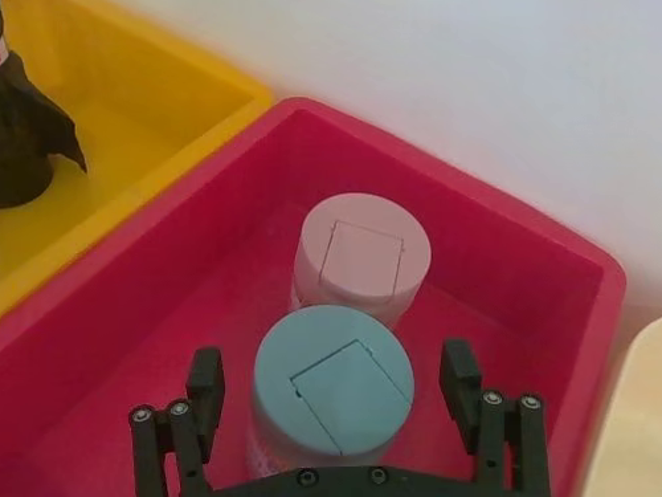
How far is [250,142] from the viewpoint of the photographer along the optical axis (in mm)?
237

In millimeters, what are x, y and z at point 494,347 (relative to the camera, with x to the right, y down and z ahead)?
(82, 50, 266)

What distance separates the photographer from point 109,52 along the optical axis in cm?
29.8

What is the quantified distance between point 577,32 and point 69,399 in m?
0.244

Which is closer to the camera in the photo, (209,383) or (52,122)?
(209,383)

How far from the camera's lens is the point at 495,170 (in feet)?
0.804

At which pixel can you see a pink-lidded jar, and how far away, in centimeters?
(362, 245), 19.3 centimeters

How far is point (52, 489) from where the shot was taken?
197 mm

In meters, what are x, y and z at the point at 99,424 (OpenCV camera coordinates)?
(-0.097, 0.074, 0.215)

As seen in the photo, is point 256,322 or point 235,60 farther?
point 235,60

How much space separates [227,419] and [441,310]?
12.2cm

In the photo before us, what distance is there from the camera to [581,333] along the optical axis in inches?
8.12

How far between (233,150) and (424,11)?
0.101 metres

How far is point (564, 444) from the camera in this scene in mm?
171

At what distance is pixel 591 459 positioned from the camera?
16.3 cm

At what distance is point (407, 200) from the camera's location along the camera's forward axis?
257mm

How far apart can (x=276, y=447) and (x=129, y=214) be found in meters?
0.105

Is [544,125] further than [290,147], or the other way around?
[290,147]

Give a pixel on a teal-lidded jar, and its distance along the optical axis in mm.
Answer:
(334, 370), 158 mm
